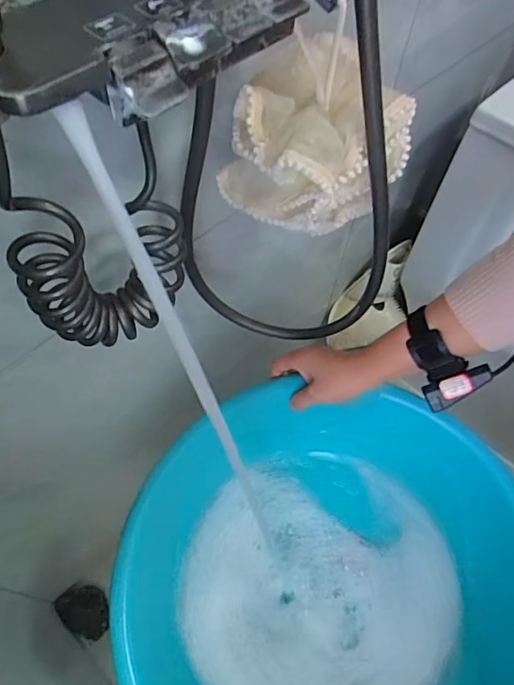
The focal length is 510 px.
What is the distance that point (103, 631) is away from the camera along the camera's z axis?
1.025 m

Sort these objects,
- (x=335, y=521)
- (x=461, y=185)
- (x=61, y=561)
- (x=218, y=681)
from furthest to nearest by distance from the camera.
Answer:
(x=61, y=561)
(x=461, y=185)
(x=335, y=521)
(x=218, y=681)

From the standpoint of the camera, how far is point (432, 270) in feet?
3.445

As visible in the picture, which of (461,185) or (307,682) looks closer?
(307,682)

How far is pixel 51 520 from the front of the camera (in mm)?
797

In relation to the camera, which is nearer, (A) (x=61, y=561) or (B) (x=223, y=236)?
(B) (x=223, y=236)

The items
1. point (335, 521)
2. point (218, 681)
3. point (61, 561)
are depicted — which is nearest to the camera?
point (218, 681)

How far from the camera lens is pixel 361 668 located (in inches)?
25.08

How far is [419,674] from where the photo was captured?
0.629 metres

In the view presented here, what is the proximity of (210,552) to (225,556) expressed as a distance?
22mm

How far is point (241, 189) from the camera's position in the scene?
46.0 centimetres

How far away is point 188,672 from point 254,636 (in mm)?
90

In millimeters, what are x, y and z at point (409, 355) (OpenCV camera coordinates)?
(157, 12, 527)

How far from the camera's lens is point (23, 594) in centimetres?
90.7

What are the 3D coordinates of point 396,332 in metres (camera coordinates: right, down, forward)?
(0.146, -0.011, 0.536)

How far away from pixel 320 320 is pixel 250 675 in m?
0.739

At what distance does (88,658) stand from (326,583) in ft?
1.961

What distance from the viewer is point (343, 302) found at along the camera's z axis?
3.844 feet

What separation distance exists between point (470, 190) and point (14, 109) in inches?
32.47

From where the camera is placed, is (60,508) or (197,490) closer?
(197,490)

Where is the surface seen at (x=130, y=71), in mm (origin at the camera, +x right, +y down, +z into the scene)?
(-59, -127, 234)

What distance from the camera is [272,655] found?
641mm

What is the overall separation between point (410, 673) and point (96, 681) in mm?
655
